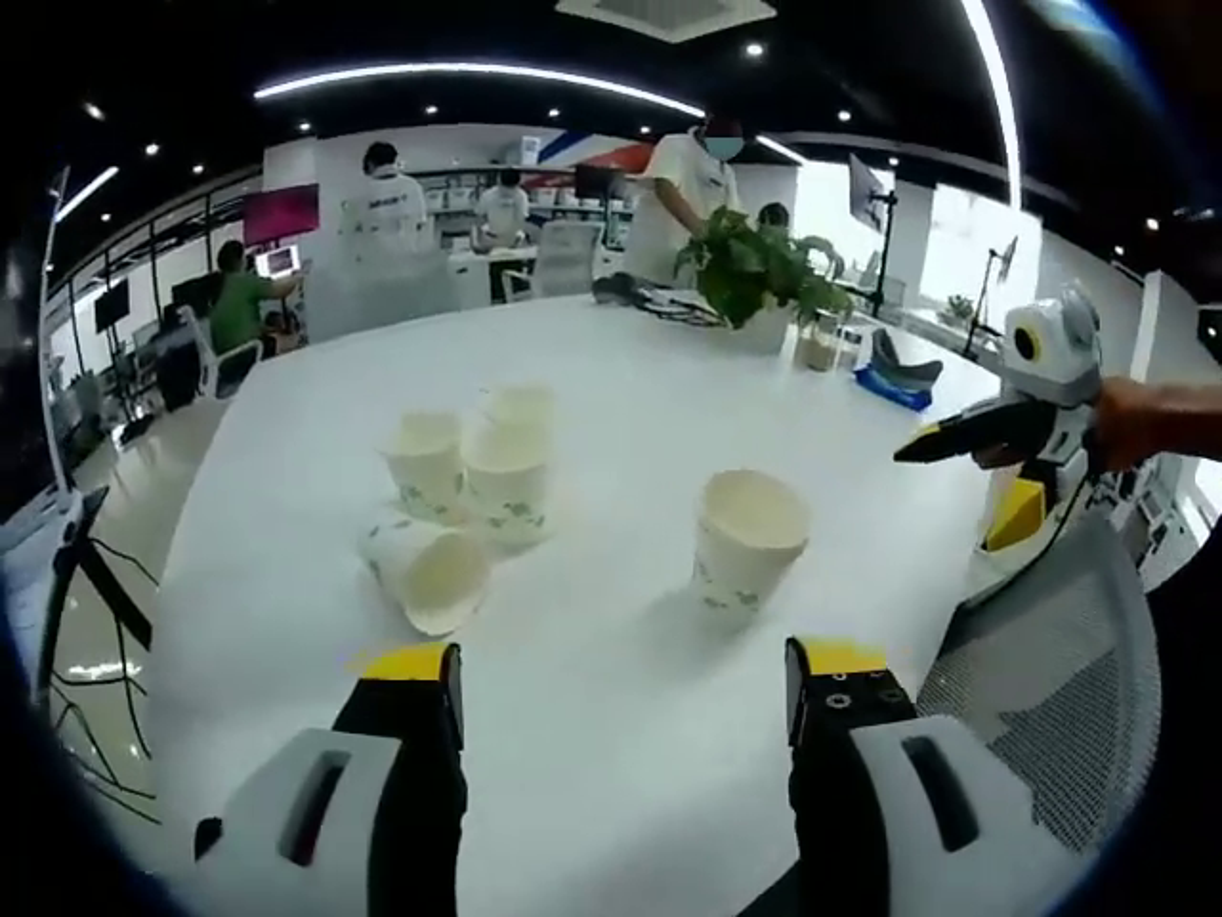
I'm curious, is the white paper cup at <506, 453> wider than 0.03 metres?
A: Yes B: No
A
Toward the white paper cup at <506, 453>: does the green plant at <749, 268> go closer to the camera or farther from the camera?
A: closer B: farther
A
Left or right: which way does the white paper cup at <506, 453> travel to reach the green plant at <749, 268> in this shot?
A: left B: right
B
In the image, should the white paper cup at <506, 453> move up or down to reach the green plant at <749, 268>?
A: down B: up
B
